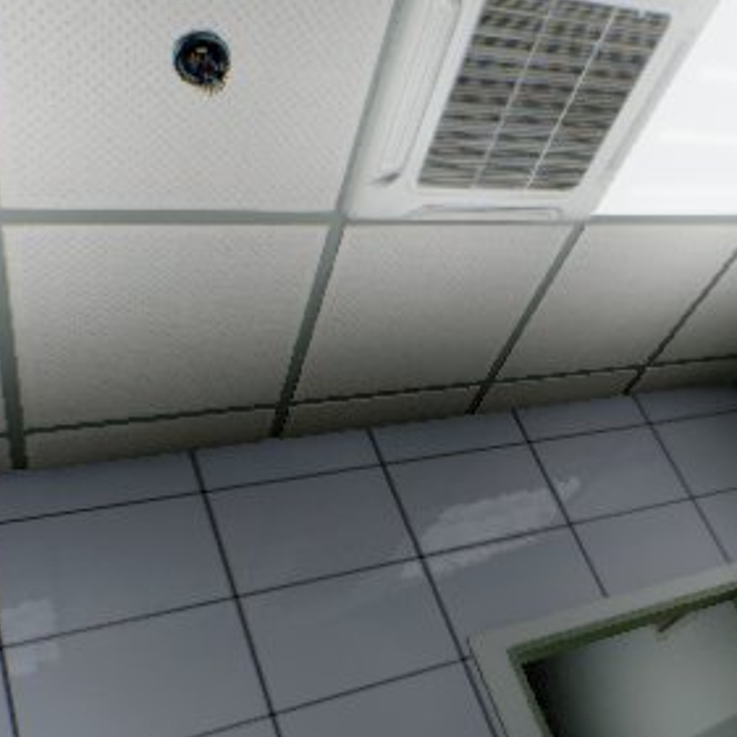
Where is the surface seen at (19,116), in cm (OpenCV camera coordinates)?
(-83, -58, 228)

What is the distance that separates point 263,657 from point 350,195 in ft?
5.55

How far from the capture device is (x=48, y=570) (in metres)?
3.14

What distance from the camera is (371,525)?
361 centimetres

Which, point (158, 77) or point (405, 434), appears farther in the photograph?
point (405, 434)

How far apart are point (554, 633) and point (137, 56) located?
2614 millimetres

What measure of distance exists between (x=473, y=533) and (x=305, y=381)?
102cm

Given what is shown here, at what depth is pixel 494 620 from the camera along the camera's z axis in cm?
345

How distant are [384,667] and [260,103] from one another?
2.05m

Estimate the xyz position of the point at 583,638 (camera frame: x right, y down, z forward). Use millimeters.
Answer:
(984, 1236, 3594)

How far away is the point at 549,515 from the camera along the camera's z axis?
3.90 m

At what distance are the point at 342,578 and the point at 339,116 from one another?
1.79 meters

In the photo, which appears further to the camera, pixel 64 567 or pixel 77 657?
pixel 64 567

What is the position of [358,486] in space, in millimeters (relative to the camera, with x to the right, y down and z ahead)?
(-33, 546, 3731)

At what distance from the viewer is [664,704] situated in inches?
224

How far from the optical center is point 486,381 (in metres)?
4.00

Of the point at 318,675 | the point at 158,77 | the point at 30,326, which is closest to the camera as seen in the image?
the point at 158,77

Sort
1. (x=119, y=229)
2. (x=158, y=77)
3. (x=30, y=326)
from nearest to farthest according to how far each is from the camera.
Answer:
(x=158, y=77), (x=119, y=229), (x=30, y=326)

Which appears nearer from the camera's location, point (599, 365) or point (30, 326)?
point (30, 326)

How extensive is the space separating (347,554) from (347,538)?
76 mm

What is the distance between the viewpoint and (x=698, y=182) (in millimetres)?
3321

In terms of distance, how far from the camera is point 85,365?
3.03 meters

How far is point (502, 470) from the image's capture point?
4.01 meters
